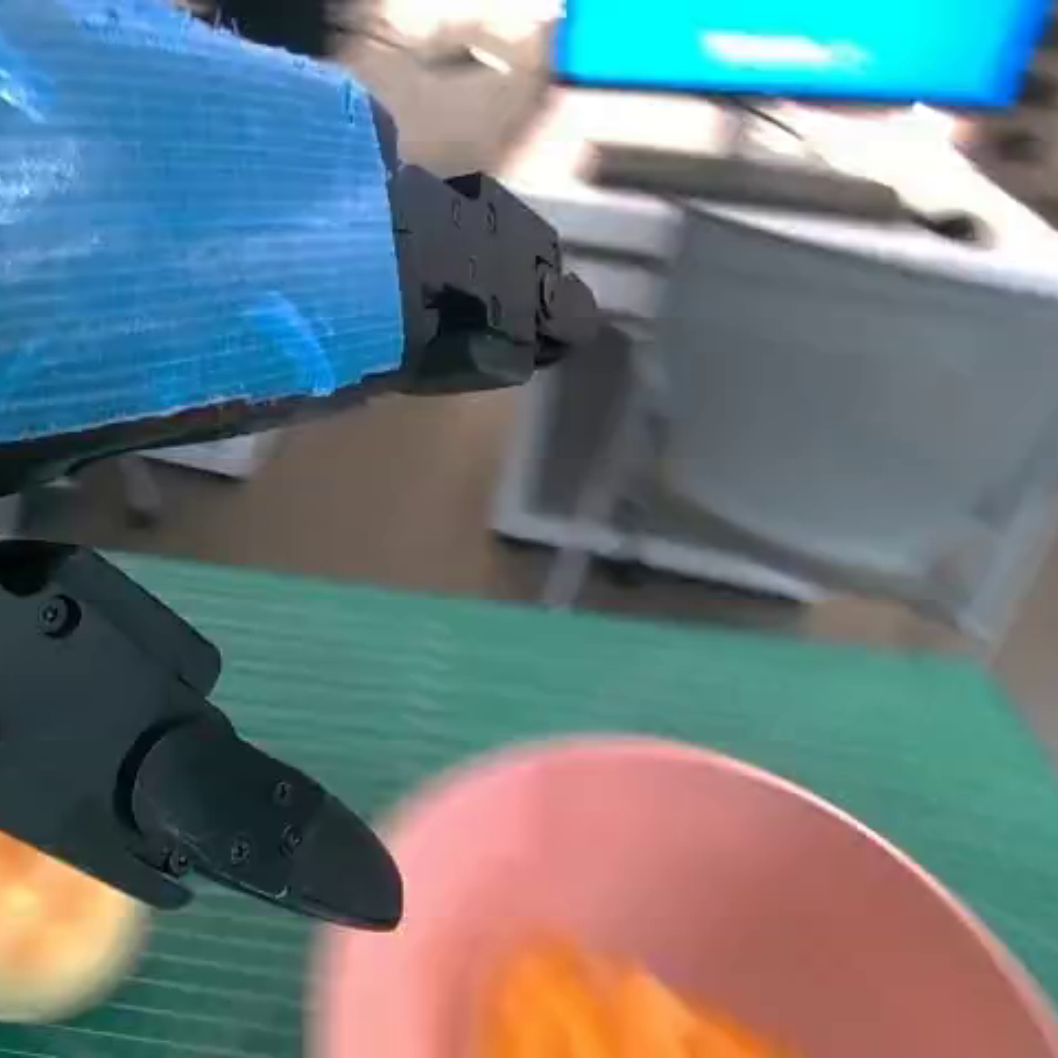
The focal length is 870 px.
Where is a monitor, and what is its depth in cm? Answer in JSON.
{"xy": [944, 54], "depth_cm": 98.7}
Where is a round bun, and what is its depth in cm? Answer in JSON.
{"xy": [7, 935], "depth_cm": 28.0}
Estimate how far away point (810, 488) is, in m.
1.004
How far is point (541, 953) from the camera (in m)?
0.288
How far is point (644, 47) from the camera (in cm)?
100.5
